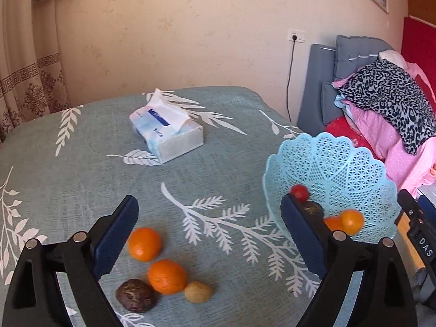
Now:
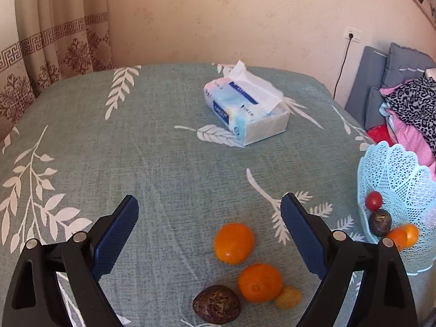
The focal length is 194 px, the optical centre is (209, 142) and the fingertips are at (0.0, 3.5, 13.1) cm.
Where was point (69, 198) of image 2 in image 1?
[31, 221]
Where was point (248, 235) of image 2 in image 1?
[156, 237]
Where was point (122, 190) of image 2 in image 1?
[67, 210]
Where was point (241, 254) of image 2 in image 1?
[146, 252]
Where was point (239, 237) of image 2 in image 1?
[142, 238]
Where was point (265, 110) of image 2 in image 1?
[174, 129]
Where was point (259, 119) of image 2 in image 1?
[169, 138]
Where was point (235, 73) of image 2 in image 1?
[155, 100]
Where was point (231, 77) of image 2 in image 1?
[150, 105]
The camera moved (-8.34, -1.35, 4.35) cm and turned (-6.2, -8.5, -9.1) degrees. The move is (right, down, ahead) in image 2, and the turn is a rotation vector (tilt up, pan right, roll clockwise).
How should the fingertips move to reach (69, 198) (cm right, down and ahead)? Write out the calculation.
Same point in image 1: (31, 221)
Lens distortion: too large to triangulate
Estimated depth ≈ 19.2 cm
Right of the camera ≈ -17.8 cm
Down from the camera ≈ 7.0 cm
From the fingertips = (right, down, depth) - fingertips = (-17.8, 7.0, 19.2) - (0.0, 3.5, 13.1) = (-17.8, 3.5, 6.1) cm
Is that point where the fingertips would close? no
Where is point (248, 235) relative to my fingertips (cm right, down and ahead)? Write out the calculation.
Same point in image 1: (156, 237)
Lens distortion: too large to triangulate
Estimated depth ≈ 16.2 cm
Right of the camera ≈ 3.7 cm
Down from the camera ≈ 8.6 cm
From the fingertips = (right, down, depth) - fingertips = (3.7, 8.6, 16.2) - (0.0, 3.5, 13.1) = (3.7, 5.1, 3.1) cm
Is that point where the fingertips would close? no
